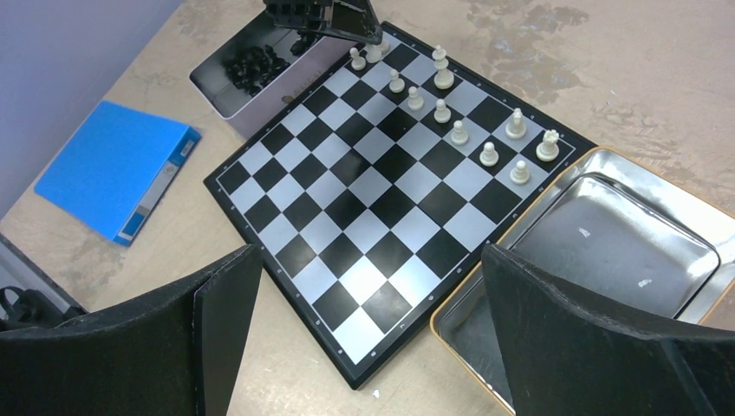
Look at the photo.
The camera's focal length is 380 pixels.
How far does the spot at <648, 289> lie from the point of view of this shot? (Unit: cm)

27.3

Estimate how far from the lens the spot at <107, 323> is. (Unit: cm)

7.2

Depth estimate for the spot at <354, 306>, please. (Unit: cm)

31.5

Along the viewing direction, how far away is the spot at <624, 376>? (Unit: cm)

6.5

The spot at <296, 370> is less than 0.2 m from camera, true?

no

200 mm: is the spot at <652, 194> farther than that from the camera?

yes

